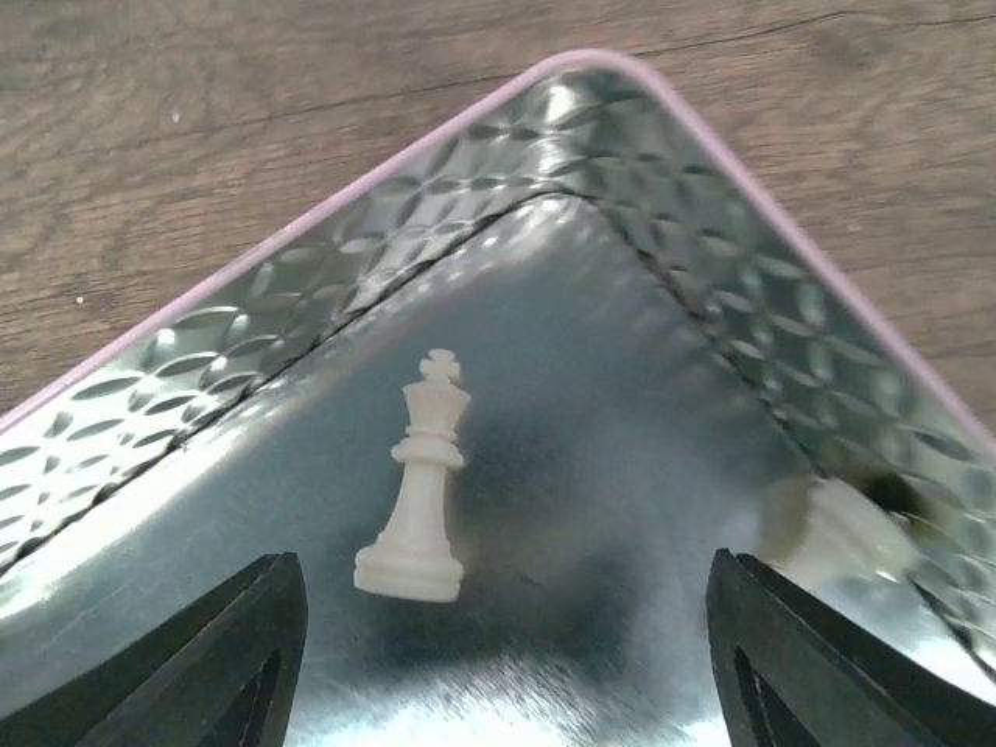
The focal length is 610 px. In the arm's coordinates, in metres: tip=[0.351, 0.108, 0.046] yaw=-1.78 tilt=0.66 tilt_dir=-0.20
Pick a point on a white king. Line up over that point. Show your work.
White king: at (410, 564)
Where the gripper would land: (504, 575)
Error right in the picture ≈ -0.017 m
Error up in the picture ≈ 0.004 m
Picture right, in the arm's axes = (cos(yaw), sin(yaw)) = (cos(-1.78), sin(-1.78)) = (-0.208, -0.978)
Picture up, in the arm's axes = (-sin(yaw), cos(yaw)) = (0.978, -0.208)
Move = error right × picture right + error up × picture up = -0.017 × (-0.208, -0.978) + 0.004 × (0.978, -0.208) = (0.007, 0.016) m
Target = tip + move = (0.351, 0.108) + (0.007, 0.016) = (0.358, 0.124) m
Distance to move = √(0.007² + 0.016²) = 0.017 m
Already lined up (within 0.02 m)? 0.017 < 0.02, so yes
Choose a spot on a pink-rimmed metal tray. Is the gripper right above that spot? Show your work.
Pink-rimmed metal tray: at (662, 346)
Where the gripper would land: (504, 575)
Error right in the picture ≈ 0.033 m
Error up in the picture ≈ 0.047 m
Picture right, in the arm's axes = (cos(yaw), sin(yaw)) = (cos(-1.78), sin(-1.78)) = (-0.208, -0.978)
Picture up, in the arm's axes = (-sin(yaw), cos(yaw)) = (0.978, -0.208)
Move = error right × picture right + error up × picture up = 0.033 × (-0.208, -0.978) + 0.047 × (0.978, -0.208) = (0.039, -0.042) m
Target = tip + move = (0.351, 0.108) + (0.039, -0.042) = (0.390, 0.066) m
Distance to move = √(0.039² + (-0.042)²) = 0.057 m
Lined up (within 0.02 m)? 0.057 ≥ 0.02, so no
